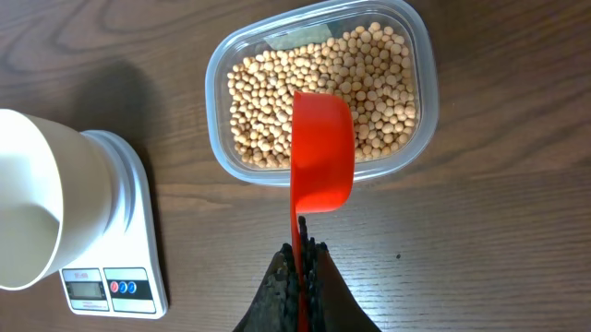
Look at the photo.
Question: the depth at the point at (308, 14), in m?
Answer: 0.202 m.

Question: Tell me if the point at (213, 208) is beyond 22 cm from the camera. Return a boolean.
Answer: True

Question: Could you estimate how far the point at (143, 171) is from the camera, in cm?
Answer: 33.5 cm from the camera.

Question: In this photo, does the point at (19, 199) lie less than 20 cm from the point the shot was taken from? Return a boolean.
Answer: False

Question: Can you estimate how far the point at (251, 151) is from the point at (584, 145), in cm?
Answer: 23.7 cm or so.

